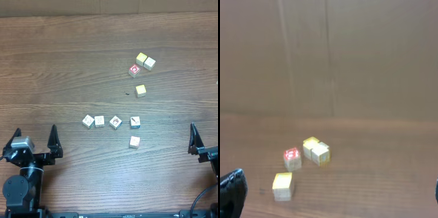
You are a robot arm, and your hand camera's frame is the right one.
- What is the depth value of point (248, 77)? Report lengths in cm. Tell me briefly.
- That's 71 cm.
- Out of point (245, 64) and the cardboard wall at pixel (330, 55), which is closer in? Tell me briefly.
- The closer one is the cardboard wall at pixel (330, 55).
- Note to self: check how much farther point (327, 48) is from the camera than point (243, 183). Report lengths in cm. Tell me briefly.
- The gap is 50 cm.
- Which is the more faraway one, point (263, 14) or point (434, 173)? Tell me briefly.
- That's point (263, 14).
- Depth estimate for point (240, 187), please. Report lengths in cm. Tell me briefly.
- Depth: 9 cm.
